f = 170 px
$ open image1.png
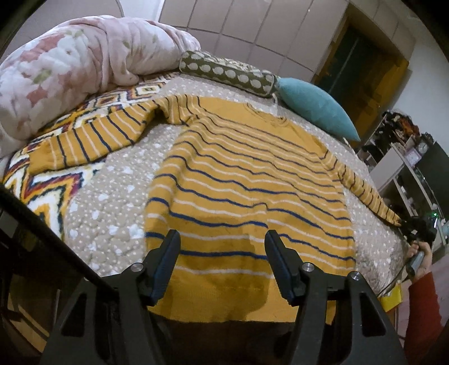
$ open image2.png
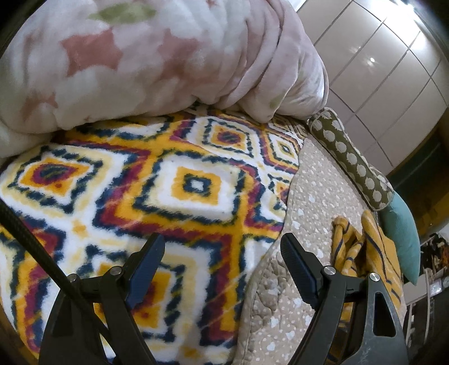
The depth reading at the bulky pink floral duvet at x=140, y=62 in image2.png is 0.11 metres.
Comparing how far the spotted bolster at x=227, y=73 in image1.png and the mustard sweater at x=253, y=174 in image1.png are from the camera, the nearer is the mustard sweater.
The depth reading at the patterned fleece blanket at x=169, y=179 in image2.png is 0.16 metres.
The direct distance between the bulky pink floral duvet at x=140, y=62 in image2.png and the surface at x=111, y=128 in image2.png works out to 0.08 metres.
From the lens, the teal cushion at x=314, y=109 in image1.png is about 0.57 metres away.
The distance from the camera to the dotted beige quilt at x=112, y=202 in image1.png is 0.18 metres.
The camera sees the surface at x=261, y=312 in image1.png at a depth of 0.15 metres.
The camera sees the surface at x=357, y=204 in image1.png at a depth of 0.35 metres.
